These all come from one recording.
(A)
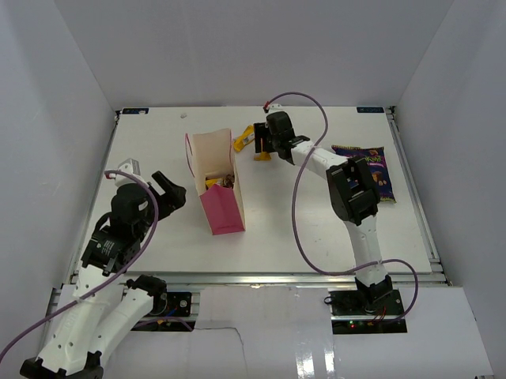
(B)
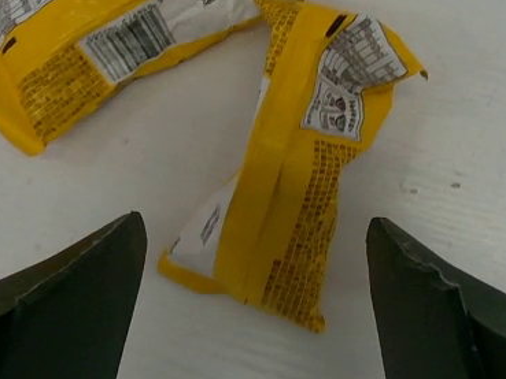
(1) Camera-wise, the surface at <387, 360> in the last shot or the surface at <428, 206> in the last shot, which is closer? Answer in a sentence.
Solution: The surface at <387, 360> in the last shot is nearer.
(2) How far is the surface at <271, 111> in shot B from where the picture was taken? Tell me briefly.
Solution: Close to 0.157 metres.
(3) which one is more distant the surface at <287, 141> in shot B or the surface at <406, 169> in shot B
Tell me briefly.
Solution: The surface at <406, 169> in shot B, by depth.
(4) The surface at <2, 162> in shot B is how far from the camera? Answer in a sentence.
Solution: The surface at <2, 162> in shot B sits about 0.221 metres away.
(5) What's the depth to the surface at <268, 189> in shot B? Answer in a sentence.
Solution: It's 0.160 metres away.
